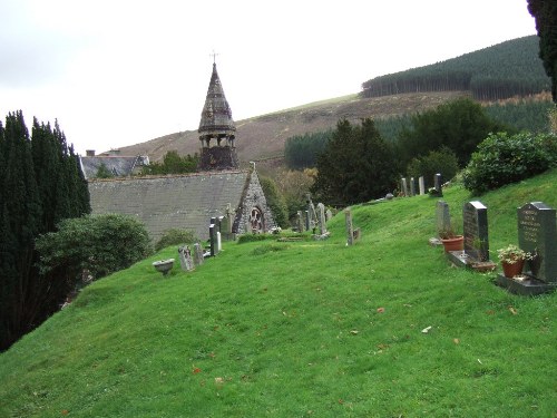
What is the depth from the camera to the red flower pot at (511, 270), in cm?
847.7
